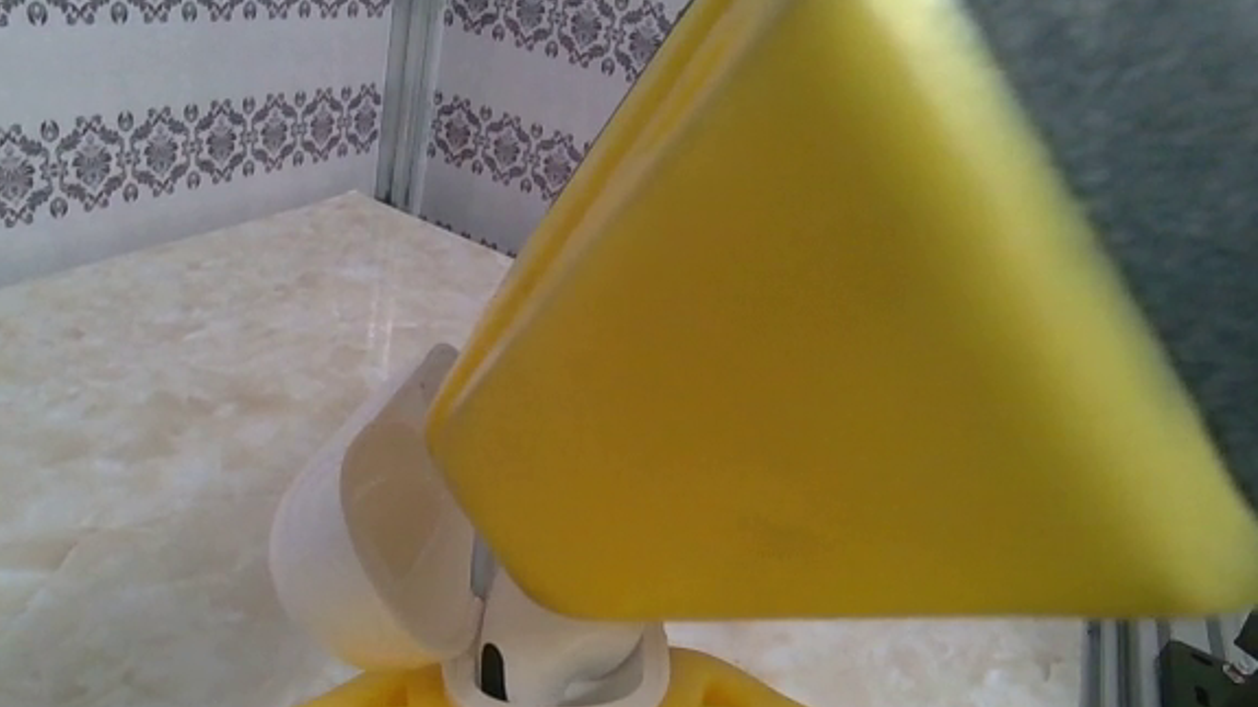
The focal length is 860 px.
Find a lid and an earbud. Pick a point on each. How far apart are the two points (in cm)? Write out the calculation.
Lid: at (370, 532), depth ≈ 7.6 cm
Earbud: at (541, 657), depth ≈ 7.8 cm
Difference in the image plane ≈ 1.9 cm
Depth difference = 7.8 - 7.6 = 0.2 cm
Straight-line distance = √(difference in the image plane² + depth difference²) = √(1.9² + 0.2²) = 1.9 cm
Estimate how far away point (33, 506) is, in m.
0.425
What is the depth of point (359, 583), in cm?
7.0
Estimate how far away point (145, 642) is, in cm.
37.1
